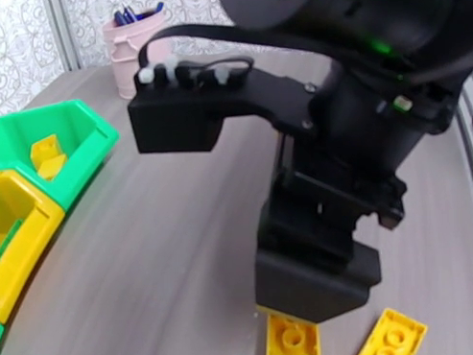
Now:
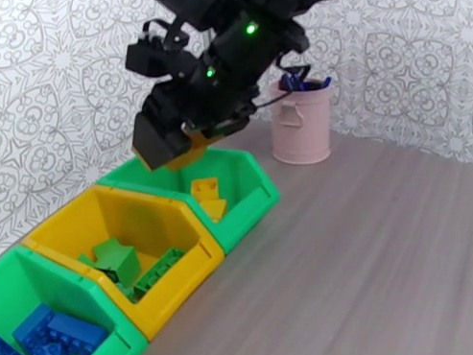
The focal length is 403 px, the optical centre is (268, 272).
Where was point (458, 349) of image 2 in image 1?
hidden
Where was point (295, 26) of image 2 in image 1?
moved
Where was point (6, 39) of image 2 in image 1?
out of view
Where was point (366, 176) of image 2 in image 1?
hidden
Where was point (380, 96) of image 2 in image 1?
hidden
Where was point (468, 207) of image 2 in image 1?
hidden
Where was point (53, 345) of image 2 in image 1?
out of view
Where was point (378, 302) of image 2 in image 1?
[231, 219]
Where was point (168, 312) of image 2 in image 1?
[15, 288]
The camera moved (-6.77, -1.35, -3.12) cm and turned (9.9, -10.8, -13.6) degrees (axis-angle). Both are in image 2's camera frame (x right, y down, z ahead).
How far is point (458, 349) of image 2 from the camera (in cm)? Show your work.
Same point in image 1: hidden, so can't triangulate
Depth ≈ 32.4 cm
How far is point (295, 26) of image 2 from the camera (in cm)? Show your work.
Same point in image 1: it moved, so can't triangulate
Depth ≈ 28.2 cm
